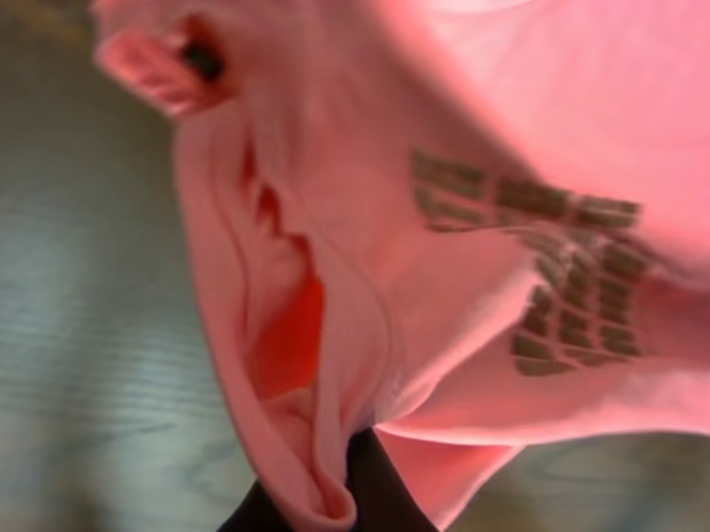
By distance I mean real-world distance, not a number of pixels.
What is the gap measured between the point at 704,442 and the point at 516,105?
493 mm

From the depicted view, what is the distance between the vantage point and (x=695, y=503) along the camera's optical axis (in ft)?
1.965

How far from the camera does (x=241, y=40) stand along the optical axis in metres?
0.201

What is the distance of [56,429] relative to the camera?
237 mm

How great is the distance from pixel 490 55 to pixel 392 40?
57 mm

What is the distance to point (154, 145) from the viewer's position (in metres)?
0.210

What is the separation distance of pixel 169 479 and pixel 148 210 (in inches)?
6.45

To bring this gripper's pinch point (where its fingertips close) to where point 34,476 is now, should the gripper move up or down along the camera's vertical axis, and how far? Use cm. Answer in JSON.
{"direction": "down", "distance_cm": 7.8}

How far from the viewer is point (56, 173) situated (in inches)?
7.78

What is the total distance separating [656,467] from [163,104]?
584mm

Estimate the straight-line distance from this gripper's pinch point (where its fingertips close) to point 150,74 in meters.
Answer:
0.174

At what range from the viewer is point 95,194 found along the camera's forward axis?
207mm

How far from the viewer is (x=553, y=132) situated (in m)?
0.282

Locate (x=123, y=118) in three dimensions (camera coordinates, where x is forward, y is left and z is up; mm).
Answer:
(201, 101, 64)

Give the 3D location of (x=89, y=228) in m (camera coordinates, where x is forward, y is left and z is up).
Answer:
(0.211, 0.121, 0.017)

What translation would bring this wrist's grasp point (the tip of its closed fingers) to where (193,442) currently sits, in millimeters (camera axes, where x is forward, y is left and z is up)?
(179, 88, -69)

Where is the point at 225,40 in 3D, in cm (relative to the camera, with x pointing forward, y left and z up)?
(20.0, 5.5, 9.6)

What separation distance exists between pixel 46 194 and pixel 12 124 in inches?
1.19

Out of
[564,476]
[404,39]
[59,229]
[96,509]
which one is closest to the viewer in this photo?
[59,229]

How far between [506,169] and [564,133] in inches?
1.70

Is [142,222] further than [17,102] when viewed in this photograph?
Yes

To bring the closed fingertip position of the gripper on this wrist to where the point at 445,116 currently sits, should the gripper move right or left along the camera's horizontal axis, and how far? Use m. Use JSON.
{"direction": "right", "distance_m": 0.054}

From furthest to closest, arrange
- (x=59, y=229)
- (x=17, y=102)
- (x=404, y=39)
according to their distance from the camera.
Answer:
(x=404, y=39) → (x=59, y=229) → (x=17, y=102)

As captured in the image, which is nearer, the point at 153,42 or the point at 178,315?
the point at 153,42

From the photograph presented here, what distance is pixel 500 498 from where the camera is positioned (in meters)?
0.423

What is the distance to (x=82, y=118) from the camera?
0.195 m
